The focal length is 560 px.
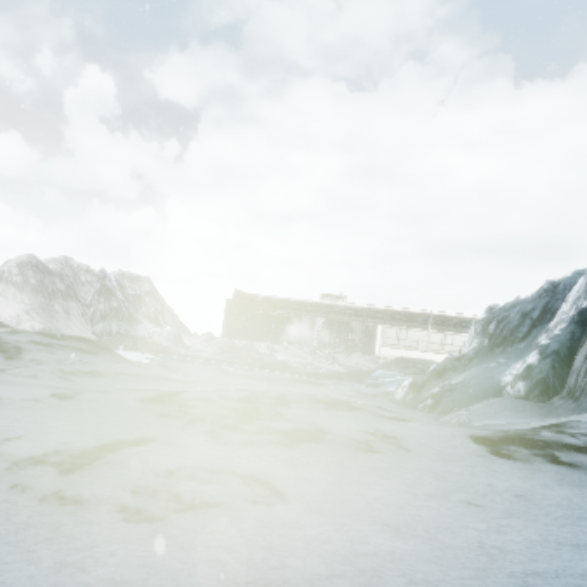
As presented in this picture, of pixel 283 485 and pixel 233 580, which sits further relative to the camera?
pixel 283 485

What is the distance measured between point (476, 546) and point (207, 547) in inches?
65.4

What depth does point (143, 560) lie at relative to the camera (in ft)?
8.05

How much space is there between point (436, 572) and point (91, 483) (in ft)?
6.81

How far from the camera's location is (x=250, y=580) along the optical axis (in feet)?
7.77

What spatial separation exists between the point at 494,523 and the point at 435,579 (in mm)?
1436

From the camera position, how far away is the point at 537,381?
38.8ft

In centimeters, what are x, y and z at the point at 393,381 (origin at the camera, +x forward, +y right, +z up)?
(1958, 335, -313)

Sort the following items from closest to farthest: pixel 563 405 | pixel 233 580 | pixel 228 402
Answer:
1. pixel 233 580
2. pixel 228 402
3. pixel 563 405

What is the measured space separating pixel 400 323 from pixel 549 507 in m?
44.4

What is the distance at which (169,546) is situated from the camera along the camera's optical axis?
2638 mm

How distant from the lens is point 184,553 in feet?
8.47

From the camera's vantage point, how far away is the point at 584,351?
436 inches

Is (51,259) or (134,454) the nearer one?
(134,454)

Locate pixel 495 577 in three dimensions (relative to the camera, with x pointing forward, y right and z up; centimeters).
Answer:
(283, 100, -143)

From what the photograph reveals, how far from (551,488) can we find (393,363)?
92.7 feet

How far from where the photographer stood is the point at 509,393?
1239 cm

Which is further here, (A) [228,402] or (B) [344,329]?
(B) [344,329]

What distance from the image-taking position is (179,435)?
5.10 meters

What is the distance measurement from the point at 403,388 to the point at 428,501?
10963mm

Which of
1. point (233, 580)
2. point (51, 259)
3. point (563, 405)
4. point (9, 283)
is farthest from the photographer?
point (51, 259)

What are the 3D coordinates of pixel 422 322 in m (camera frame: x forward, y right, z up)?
(52.98, 11.67, -2.93)

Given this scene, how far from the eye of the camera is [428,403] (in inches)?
548
